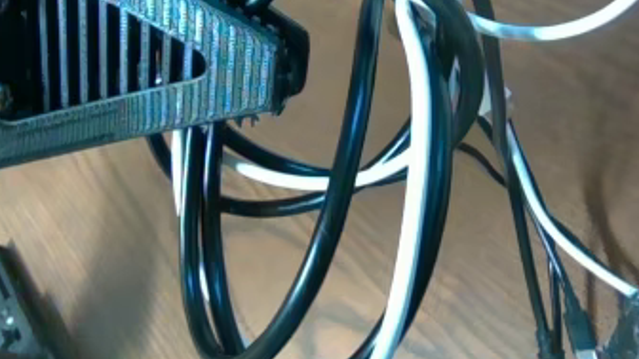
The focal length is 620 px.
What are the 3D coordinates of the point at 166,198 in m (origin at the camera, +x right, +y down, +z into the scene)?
(-0.134, 0.016, 0.535)

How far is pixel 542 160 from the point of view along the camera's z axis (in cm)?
37.6

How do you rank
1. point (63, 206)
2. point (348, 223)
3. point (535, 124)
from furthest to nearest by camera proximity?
point (63, 206) > point (348, 223) > point (535, 124)

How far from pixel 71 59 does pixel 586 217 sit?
0.991 ft

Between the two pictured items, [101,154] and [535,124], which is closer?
[535,124]

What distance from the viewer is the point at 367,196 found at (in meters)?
0.43

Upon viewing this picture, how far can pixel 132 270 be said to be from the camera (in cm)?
52.1

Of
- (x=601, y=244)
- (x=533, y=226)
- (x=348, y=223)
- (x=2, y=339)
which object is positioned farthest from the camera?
(x=2, y=339)

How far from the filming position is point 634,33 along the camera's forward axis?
1.243ft

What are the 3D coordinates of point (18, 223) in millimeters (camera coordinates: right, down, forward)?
(-322, 47, 644)

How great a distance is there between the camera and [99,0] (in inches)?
4.75

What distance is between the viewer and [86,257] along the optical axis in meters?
0.56

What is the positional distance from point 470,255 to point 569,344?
7.3 cm

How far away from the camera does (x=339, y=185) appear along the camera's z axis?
4.69 inches

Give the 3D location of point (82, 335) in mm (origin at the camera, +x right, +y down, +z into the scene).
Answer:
(-201, 132, 519)

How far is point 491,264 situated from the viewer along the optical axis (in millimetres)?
365

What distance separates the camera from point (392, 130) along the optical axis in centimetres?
44.1

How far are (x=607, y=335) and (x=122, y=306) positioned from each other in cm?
36.0

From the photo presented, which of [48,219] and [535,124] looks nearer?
[535,124]

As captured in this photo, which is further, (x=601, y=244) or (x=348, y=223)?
(x=348, y=223)

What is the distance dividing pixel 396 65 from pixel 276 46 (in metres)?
0.36

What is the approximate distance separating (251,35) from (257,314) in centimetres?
34.2

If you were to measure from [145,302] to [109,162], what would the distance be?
0.566ft
